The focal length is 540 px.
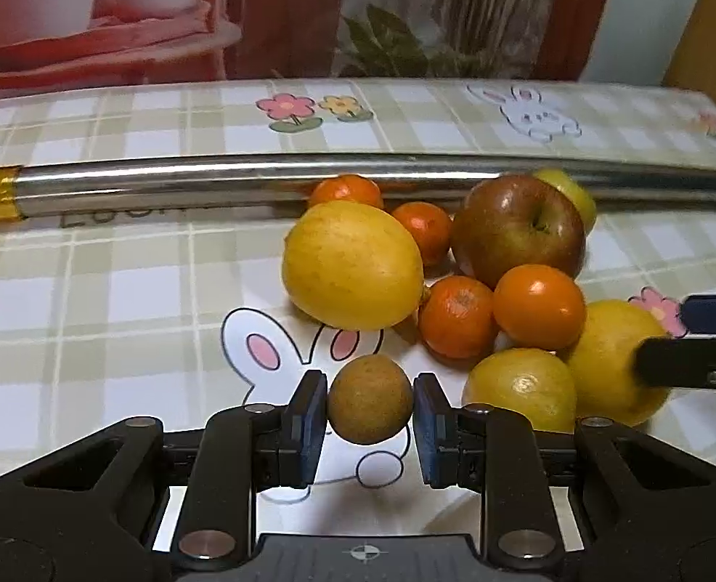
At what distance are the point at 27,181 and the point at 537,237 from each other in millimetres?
262

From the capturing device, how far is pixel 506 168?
0.31m

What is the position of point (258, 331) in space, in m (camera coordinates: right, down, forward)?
(-0.045, 0.019, 0.244)

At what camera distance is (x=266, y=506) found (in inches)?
7.60

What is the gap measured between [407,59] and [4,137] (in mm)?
480

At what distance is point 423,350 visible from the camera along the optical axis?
25.1cm

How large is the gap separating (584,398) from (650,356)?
0.124 feet

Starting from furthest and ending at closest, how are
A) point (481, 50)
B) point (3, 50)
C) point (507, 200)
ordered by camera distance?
1. point (481, 50)
2. point (3, 50)
3. point (507, 200)

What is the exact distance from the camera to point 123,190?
0.27 m

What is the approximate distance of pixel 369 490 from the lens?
0.667ft

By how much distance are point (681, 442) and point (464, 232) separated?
0.508ft

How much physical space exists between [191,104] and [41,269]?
6.90 inches

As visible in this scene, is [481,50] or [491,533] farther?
[481,50]

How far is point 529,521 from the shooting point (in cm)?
6.4

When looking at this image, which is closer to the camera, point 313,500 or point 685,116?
point 313,500

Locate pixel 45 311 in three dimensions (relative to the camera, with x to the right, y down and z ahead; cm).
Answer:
(-15.0, 1.2, 23.0)

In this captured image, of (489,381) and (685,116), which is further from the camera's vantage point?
(685,116)

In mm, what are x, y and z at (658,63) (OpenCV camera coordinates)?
(686, -508, 1022)

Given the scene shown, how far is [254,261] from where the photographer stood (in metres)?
0.27

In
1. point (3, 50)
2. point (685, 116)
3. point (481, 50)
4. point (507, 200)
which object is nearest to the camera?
point (507, 200)

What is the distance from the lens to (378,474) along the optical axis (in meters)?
0.21

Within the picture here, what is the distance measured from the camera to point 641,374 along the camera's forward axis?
18.5 cm

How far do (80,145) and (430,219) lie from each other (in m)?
0.23
